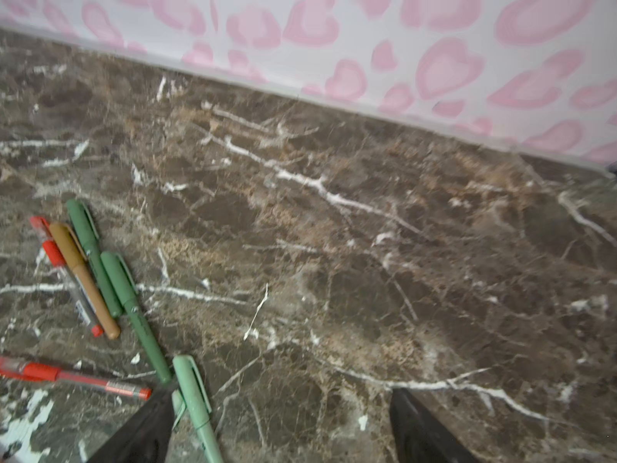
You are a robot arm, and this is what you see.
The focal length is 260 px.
Horizontal and vertical move so the jaws point at the pale green cap located at (x=189, y=383) (mm)? Use signs: + is right and down.
Answer:
(-87, 130)
Would you say the dark green cap located at (x=83, y=224) is less than 500 mm from the gripper's fingertips?
Answer:
Yes.
